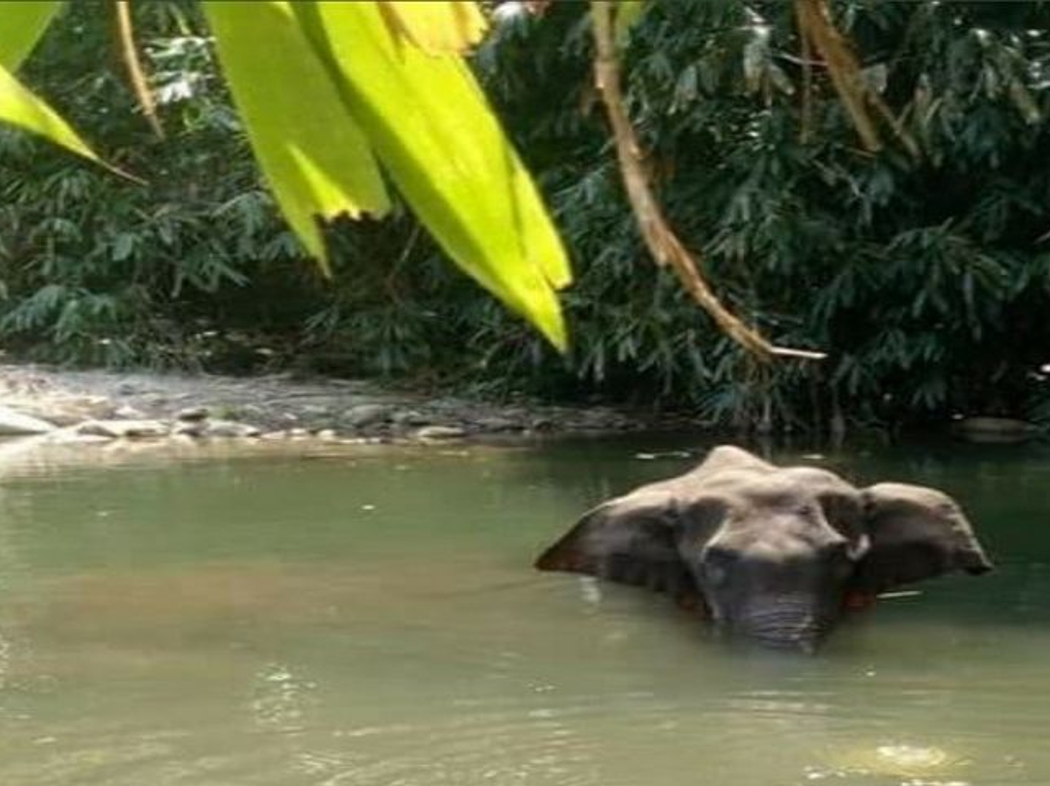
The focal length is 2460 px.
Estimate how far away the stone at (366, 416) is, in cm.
1396.1
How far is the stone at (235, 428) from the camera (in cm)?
1345.3
